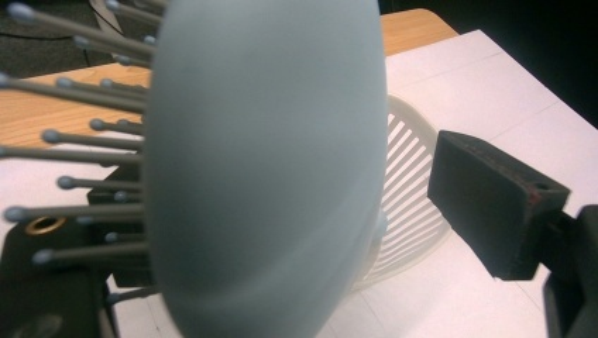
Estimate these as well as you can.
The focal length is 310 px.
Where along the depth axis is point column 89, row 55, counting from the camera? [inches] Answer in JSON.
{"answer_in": 44.7}

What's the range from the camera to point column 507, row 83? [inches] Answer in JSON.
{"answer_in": 15.4}

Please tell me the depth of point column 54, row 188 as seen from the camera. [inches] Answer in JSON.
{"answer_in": 8.1}

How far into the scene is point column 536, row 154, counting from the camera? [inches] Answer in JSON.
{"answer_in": 13.2}

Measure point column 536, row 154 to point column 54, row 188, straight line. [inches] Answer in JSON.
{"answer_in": 17.7}

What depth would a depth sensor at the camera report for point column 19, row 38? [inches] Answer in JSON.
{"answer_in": 43.4}

